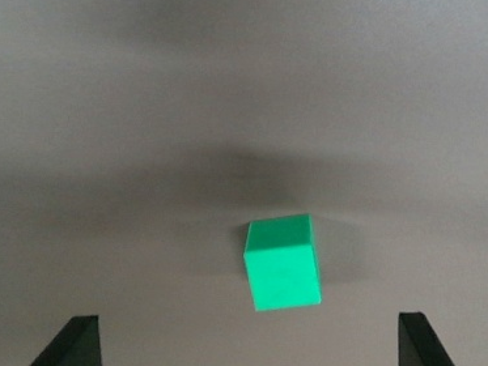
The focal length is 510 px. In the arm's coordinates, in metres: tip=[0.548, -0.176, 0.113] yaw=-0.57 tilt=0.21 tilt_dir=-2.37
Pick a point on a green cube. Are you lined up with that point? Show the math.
Green cube: pixel (281, 255)
Where the gripper would land: (271, 177)
Error right in the picture ≈ 0.006 m
Error up in the picture ≈ -0.030 m
Picture right, in the arm's axes = (cos(yaw), sin(yaw)) = (cos(-0.57), sin(-0.57)) = (0.842, -0.540)
Picture up, in the arm's axes = (-sin(yaw), cos(yaw)) = (0.540, 0.842)
Move = error right · picture right + error up · picture up = 0.006 · (0.842, -0.540) + (-0.030) · (0.540, 0.842) = (-0.011, -0.028) m
New position = tip + move = (0.548, -0.176) + (-0.011, -0.028) = (0.537, -0.204) m
Length of the move = √((-0.011)² + (-0.028)²) = 0.030 m
Lined up (within 0.02 m)? 0.030 ≥ 0.02, so no
